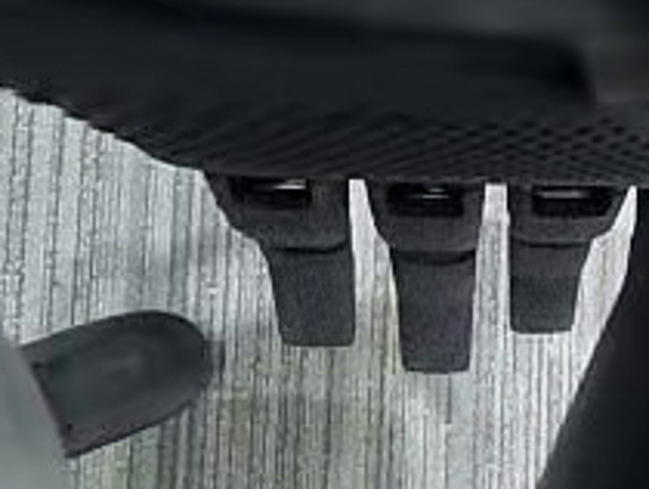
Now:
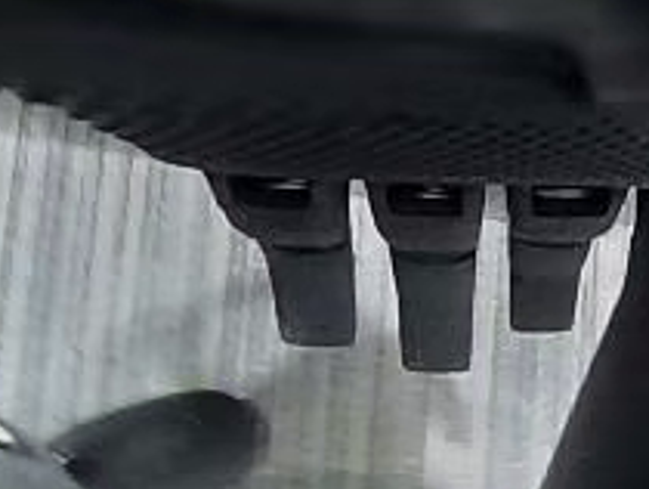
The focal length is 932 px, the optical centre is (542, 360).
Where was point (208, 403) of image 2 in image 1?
[159, 325]
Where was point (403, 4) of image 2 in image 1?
on the gripper
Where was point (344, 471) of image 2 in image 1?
[304, 396]
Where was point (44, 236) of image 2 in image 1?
out of view
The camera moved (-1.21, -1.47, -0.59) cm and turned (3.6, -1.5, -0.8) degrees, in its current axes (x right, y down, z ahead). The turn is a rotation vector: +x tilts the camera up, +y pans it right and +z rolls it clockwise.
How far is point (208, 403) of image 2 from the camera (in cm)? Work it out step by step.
Match in image 1: (159, 325)
Lens distortion: small
With the camera's turn undone = (159, 325) rotated by (-3.6, 1.5, 0.8) degrees = (188, 379)
Disparity in y = 379 - 403 = -24 px
Pixels from centre = 379 - 360 = 19 px
Depth = (focal length * move down - pixels from centre * move ahead) / disparity = (932 * (-1.47) - 19 * (-0.59)) / (-24) = (-1370.04 - (-11.21)) / (-24) = -1358.83 / (-24) = 56.6 cm
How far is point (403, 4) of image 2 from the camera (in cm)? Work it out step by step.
Match in image 1: it moves with the camera, so can't triangulate
Depth by eye: about 5.8 cm
